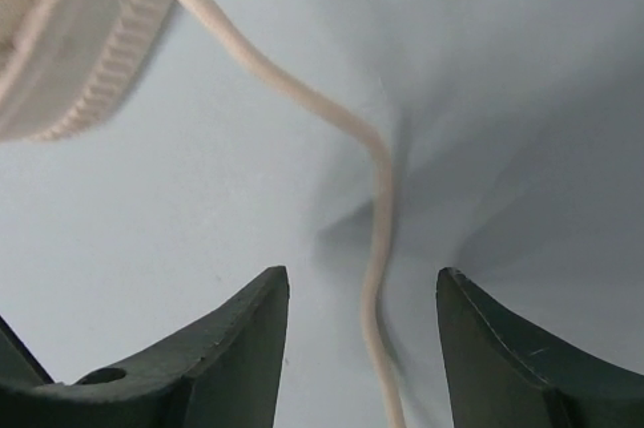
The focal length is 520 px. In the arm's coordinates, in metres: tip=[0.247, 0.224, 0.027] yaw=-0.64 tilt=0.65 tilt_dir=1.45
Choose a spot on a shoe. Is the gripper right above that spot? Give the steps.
Shoe: at (49, 13)
Going straight down, the gripper lands at: (375, 259)
Error right in the image ~ -0.061 m
Error up in the image ~ 0.070 m
Image right, in the arm's axes = (cos(yaw), sin(yaw)) = (cos(-0.64), sin(-0.64)) = (0.802, -0.597)
Image up, in the arm's axes = (-sin(yaw), cos(yaw)) = (0.597, 0.802)
Move = error right * image right + error up * image up = -0.061 * (0.802, -0.597) + 0.070 * (0.597, 0.802) = (-0.007, 0.093) m
Goal = tip + move = (0.247, 0.224) + (-0.007, 0.093) = (0.240, 0.317) m
Length of the move = sqrt((-0.007)**2 + 0.093**2) = 0.093 m
Lined up (within 0.02 m)? 0.093 >= 0.02, so no
